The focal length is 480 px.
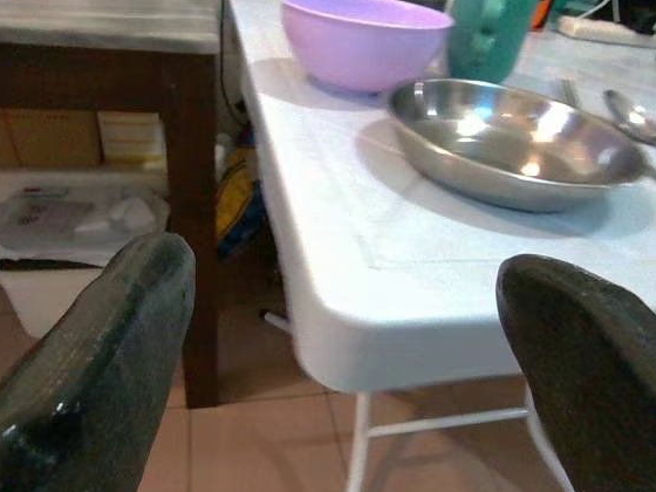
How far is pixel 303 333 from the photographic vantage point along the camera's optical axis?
20.9 centimetres

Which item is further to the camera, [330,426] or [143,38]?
[330,426]

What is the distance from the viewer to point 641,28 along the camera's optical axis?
831 mm

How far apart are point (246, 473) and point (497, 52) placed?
2.523 ft

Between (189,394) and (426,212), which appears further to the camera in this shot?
(189,394)

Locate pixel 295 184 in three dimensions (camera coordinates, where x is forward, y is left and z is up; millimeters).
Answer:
(269, 18, 35)

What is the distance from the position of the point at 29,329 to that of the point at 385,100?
97.2 cm

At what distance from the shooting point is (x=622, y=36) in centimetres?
80.0

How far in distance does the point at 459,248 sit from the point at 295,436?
77.1 centimetres

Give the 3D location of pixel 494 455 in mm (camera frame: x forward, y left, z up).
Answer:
(927, -318, -399)

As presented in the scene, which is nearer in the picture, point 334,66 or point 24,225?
point 334,66

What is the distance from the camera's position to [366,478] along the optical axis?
0.86 meters

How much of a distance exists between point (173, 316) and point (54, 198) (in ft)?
3.30

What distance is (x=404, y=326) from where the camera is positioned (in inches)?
7.55

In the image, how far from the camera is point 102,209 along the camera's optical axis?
0.93 metres

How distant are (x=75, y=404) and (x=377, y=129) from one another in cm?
31.1

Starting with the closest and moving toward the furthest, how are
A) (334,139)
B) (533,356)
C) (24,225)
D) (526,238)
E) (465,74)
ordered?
1. (533,356)
2. (526,238)
3. (334,139)
4. (465,74)
5. (24,225)

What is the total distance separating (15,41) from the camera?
455mm

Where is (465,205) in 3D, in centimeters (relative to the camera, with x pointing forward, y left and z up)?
(27.2, -7.7, 2.3)

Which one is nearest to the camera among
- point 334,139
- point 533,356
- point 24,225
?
point 533,356

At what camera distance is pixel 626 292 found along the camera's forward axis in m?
0.08

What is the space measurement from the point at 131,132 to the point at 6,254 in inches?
13.57

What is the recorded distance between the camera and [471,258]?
0.757 ft
